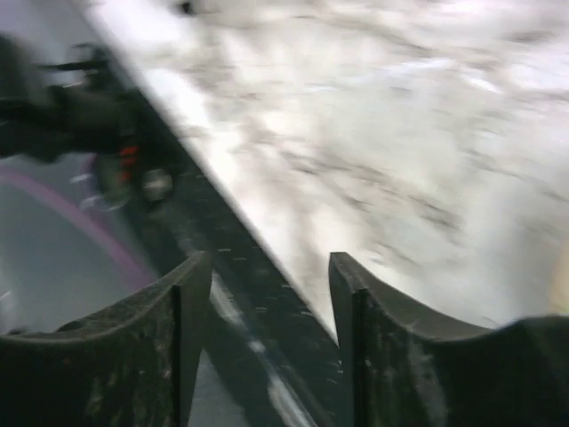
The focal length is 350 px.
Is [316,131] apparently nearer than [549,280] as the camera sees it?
No

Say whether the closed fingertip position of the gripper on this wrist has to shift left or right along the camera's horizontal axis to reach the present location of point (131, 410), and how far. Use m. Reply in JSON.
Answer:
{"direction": "left", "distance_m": 0.025}

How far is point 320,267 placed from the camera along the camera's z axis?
248 millimetres

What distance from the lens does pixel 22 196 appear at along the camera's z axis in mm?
541

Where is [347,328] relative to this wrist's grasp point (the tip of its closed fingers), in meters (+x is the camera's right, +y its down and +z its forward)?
(0.026, 0.018, -0.037)

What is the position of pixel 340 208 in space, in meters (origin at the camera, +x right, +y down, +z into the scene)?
(0.036, -0.004, 0.235)

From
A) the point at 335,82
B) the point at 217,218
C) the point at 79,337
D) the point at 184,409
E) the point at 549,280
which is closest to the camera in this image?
the point at 79,337

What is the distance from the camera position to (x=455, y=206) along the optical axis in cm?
19.5

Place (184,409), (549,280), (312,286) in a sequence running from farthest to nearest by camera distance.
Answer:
1. (312,286)
2. (549,280)
3. (184,409)

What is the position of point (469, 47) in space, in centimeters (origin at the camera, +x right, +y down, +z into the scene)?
(9.8, -8.9, 18.4)

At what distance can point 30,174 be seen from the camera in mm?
516

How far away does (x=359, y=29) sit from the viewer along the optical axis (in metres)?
0.217

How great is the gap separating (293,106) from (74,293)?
16.00 inches

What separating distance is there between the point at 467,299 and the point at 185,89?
0.276 metres

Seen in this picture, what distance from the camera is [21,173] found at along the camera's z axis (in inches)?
21.09

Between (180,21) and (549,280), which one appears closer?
(549,280)

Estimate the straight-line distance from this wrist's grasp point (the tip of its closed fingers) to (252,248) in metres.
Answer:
0.136

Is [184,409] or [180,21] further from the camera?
[180,21]

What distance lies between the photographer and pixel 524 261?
179 mm

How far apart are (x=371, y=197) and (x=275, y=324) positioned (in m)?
0.127

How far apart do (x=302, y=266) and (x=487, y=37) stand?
17.7 centimetres

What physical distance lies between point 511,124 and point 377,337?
0.155 meters

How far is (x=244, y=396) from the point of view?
0.983 ft

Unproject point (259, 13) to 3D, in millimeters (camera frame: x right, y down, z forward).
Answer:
(-20, -151, 260)

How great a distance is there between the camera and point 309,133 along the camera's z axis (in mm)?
244

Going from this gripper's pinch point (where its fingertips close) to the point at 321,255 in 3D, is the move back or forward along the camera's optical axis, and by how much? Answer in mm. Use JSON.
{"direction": "forward", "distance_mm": 98}

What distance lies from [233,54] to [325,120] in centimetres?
10.3
